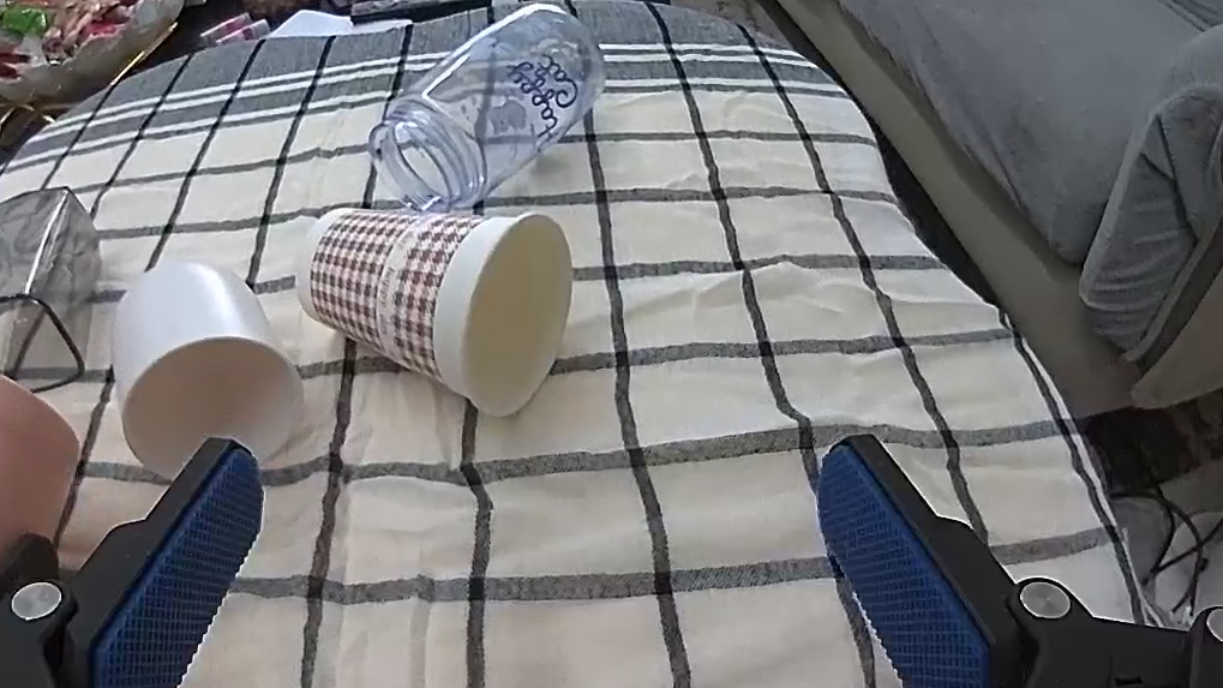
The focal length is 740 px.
**Question:** If the arm adds an item to the left end of the row formed by the checkered paper cup at column 457, row 295 and the white cup at column 198, row 360, which one does it go next to, the white cup at column 198, row 360 or the checkered paper cup at column 457, row 295?
**Answer:** the white cup

**Question:** Suppose the image is rotated so its right edge becomes the top edge. Would the white cup at column 198, row 360 be above or below the checkered paper cup at column 457, row 295?
**Answer:** below

